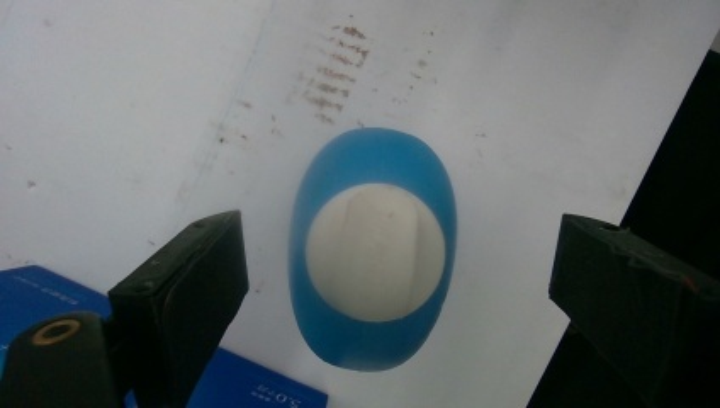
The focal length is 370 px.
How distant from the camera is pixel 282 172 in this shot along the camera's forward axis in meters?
0.274

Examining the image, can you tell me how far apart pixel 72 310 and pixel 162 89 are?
166 mm

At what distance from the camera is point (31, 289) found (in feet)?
0.817

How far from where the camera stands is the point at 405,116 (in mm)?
272

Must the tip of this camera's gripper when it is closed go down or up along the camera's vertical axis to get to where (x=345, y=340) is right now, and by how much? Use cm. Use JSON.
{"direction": "down", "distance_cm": 3.0}

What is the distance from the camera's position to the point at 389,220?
0.076 meters

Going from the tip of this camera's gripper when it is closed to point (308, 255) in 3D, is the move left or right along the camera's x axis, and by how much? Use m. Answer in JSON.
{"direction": "left", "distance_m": 0.022}

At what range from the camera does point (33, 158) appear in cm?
27.8

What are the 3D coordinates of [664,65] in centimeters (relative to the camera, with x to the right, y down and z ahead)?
(22.2, -10.1, 26.7)

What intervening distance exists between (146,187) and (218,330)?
236 millimetres

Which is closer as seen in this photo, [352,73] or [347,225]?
[347,225]

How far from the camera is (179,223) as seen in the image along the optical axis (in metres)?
0.277

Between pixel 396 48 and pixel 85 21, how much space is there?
233mm

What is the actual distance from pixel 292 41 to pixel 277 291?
186 mm

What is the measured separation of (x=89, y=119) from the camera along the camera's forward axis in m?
0.275

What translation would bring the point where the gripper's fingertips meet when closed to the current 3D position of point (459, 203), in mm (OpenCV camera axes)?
(64, -8, 161)

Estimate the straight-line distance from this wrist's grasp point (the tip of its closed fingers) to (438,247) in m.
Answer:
0.030

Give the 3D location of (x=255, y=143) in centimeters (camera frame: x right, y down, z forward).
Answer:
(-7.8, -4.5, 27.4)

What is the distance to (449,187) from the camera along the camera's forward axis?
26.7 centimetres

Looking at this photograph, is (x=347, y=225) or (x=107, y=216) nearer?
(x=347, y=225)

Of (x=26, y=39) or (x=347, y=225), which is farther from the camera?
(x=26, y=39)

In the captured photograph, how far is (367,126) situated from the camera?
0.893 ft

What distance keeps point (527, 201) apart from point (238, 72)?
0.234 metres

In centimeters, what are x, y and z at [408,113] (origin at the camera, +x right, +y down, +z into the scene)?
(3.5, -6.7, 27.2)

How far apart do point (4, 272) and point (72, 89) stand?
0.458ft
